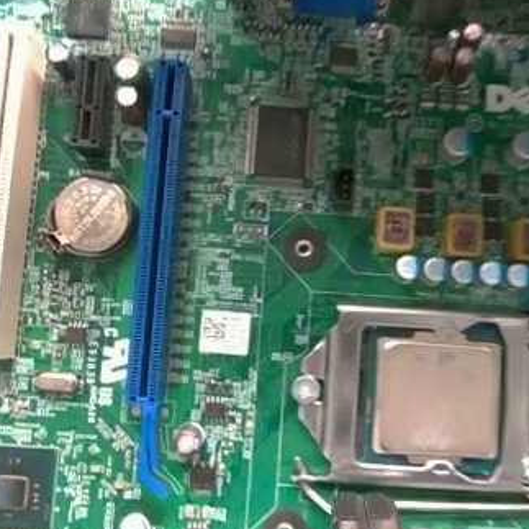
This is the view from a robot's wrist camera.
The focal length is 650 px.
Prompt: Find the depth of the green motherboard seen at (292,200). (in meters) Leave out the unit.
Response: 0.176

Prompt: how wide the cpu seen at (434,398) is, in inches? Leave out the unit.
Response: 1.3

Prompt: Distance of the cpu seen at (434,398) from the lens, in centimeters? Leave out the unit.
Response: 16.7

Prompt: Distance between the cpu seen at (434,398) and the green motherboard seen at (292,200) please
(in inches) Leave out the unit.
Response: 2.5

